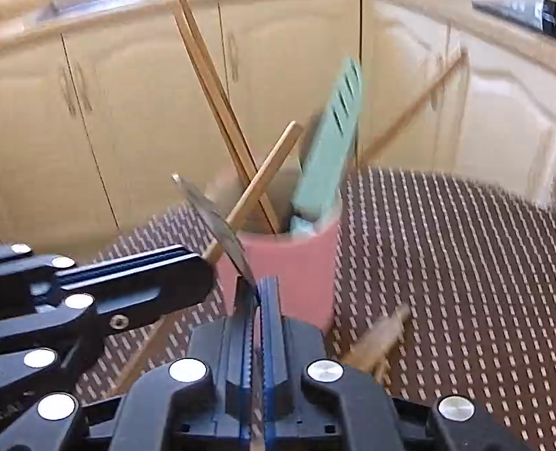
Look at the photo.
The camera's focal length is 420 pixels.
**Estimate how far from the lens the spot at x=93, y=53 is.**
about 95.8 cm

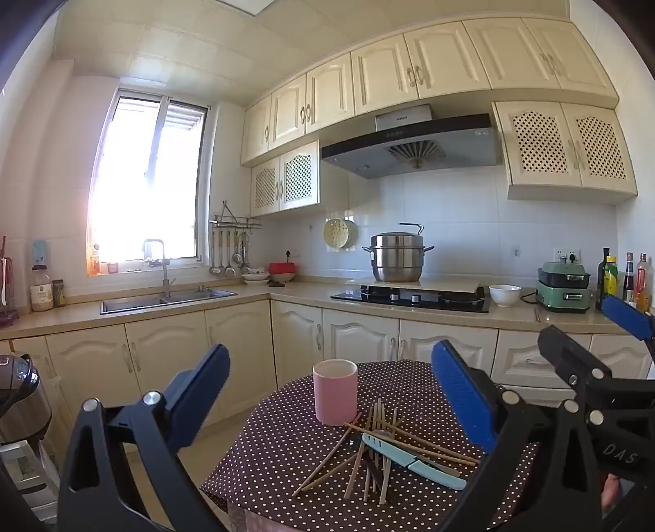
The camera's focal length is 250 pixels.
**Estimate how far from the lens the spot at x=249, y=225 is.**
about 198.3 cm

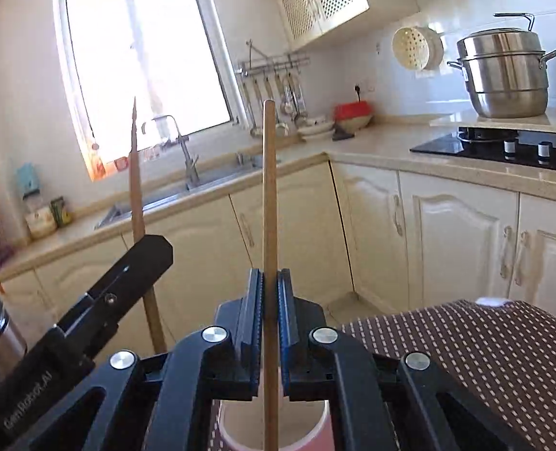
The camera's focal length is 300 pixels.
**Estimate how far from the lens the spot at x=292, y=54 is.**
about 156.2 cm

